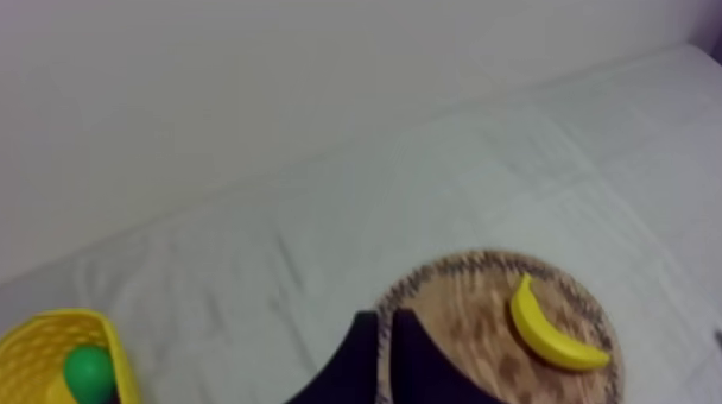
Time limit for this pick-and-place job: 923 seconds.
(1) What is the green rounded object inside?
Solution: The green rounded object is inside the yellow container.
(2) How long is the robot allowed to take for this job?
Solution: The robot is allowed 923 seconds for this job.
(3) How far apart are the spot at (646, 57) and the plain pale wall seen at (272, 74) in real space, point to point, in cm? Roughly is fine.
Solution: 79 centimetres
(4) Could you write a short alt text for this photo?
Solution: A gripper's view of a pale surface with a toy-like banana on a round brown board and a yellow container holding something green.
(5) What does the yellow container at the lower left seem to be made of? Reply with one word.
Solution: Plastic
